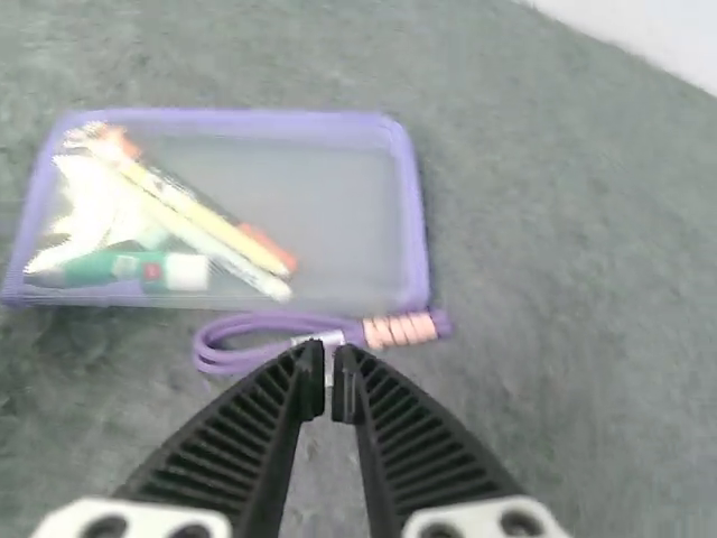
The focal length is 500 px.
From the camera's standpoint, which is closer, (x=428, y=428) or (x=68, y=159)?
(x=428, y=428)

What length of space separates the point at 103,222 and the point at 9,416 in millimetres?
106

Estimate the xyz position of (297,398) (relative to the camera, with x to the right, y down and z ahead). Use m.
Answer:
(-0.016, 0.029, 0.114)

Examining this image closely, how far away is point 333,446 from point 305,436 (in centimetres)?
1.6

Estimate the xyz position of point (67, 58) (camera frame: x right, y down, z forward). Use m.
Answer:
(-0.194, -0.135, 0.324)

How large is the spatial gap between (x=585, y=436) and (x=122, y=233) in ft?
0.934

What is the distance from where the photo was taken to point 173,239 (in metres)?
0.281

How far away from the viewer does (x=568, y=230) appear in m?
0.349

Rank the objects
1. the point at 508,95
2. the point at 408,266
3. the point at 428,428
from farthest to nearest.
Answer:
the point at 508,95
the point at 408,266
the point at 428,428

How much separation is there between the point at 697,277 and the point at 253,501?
370mm

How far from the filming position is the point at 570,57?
41.8cm

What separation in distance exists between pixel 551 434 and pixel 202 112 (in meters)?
0.290

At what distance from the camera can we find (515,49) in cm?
40.9

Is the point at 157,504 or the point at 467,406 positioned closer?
the point at 157,504

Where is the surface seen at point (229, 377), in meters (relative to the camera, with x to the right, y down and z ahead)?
(-0.075, 0.057, 0.269)

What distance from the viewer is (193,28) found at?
35.4 centimetres

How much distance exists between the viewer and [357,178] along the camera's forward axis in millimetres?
332

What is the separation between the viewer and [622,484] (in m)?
0.287

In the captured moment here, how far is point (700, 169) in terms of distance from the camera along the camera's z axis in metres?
0.396

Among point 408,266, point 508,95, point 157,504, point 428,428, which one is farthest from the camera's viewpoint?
point 508,95

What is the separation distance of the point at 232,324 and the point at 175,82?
0.171 metres

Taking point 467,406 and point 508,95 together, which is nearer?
point 467,406

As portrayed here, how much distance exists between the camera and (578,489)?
282 millimetres
